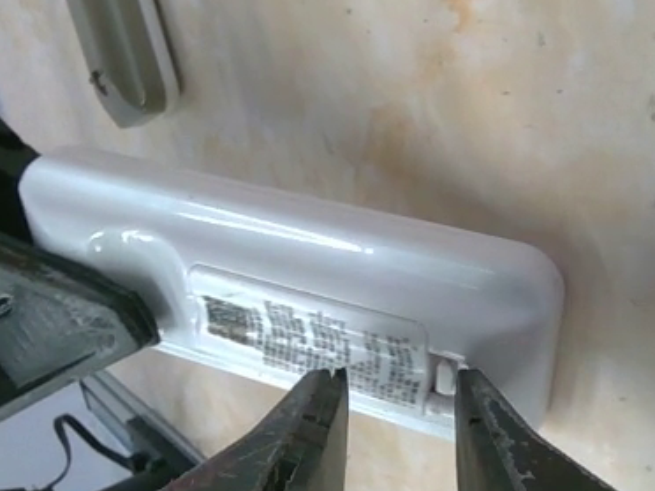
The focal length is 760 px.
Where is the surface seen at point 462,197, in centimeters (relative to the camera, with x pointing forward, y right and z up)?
(16.9, 3.0, 1.1)

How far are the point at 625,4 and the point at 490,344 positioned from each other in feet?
0.212

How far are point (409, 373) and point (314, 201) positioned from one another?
0.042 m

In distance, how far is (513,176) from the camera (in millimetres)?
153

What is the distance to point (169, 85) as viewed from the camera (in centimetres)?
28.9

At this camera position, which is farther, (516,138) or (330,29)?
(330,29)

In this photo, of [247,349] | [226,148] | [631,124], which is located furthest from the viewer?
[226,148]

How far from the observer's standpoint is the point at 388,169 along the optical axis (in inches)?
7.55

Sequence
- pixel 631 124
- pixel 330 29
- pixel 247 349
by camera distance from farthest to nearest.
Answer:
pixel 330 29 > pixel 247 349 > pixel 631 124

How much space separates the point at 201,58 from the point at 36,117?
319mm

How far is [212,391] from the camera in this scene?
15.45 inches

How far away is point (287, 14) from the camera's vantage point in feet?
0.694

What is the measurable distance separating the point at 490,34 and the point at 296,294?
65mm

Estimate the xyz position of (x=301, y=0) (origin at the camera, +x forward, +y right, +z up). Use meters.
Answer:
(0.203, -0.006, 0.064)

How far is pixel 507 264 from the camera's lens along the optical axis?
0.140m

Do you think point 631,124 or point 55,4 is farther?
point 55,4

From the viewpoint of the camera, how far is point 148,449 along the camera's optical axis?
1.747ft

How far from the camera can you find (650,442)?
139mm

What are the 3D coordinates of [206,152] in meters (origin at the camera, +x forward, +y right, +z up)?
(0.294, -0.044, 0.035)

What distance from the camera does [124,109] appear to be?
0.297m

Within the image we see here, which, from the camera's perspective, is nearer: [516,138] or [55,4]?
[516,138]

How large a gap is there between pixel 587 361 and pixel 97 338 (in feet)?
0.363

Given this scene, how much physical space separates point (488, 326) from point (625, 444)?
39mm
